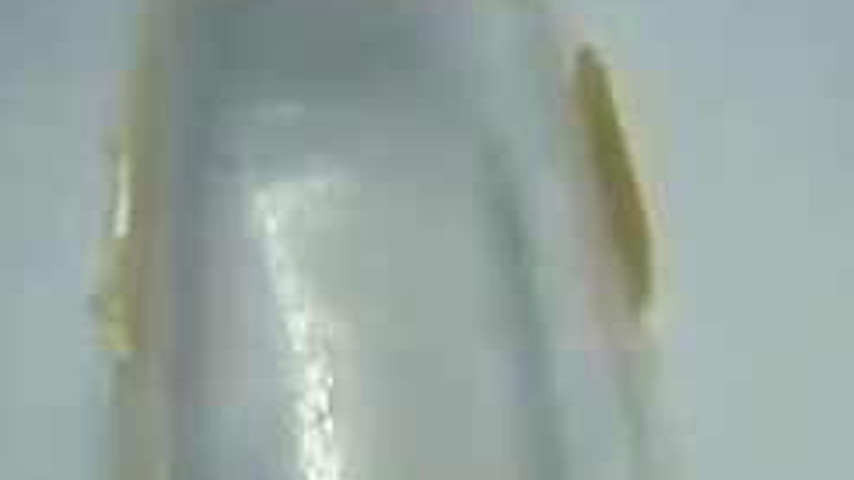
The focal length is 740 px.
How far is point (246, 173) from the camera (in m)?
0.216
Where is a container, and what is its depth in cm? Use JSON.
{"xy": [372, 296], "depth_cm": 20.7}
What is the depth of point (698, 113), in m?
0.275
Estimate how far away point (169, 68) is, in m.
0.244
